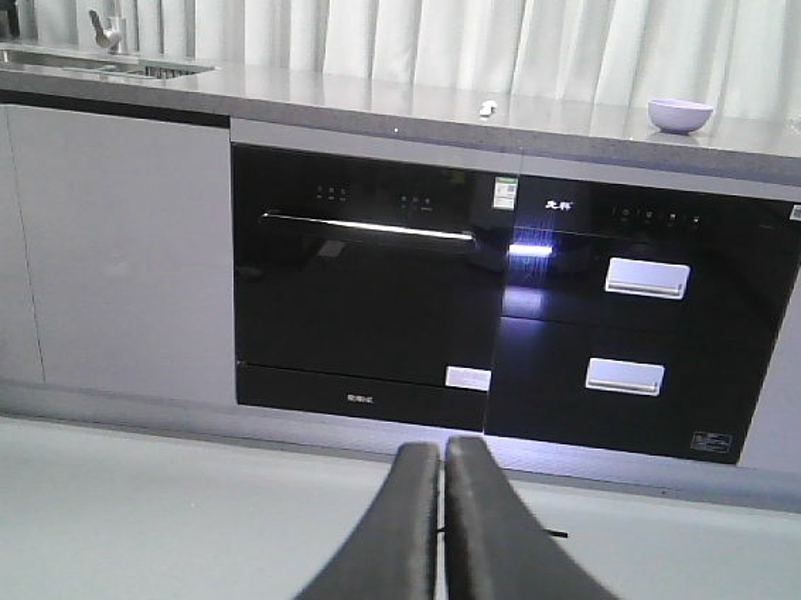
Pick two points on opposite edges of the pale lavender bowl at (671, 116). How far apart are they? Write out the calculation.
True size ≈ 11.7 cm
Opposite edges: (649, 114), (708, 120)
Size in the image = √((708 − 649)² + (120 − 114)²) = 59 px
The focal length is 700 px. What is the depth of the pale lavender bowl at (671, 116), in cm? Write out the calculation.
Distance = focal length × true size / size in the image = 700 × 11.7 / 59 = 138.8 cm
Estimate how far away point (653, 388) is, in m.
1.57
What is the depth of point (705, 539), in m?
1.54
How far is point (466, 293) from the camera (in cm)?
151.1
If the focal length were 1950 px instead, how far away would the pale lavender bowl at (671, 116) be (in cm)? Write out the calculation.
Distance = focal length × true size / size in the image = 1950 × 11.7 / 59 = 386.7 cm
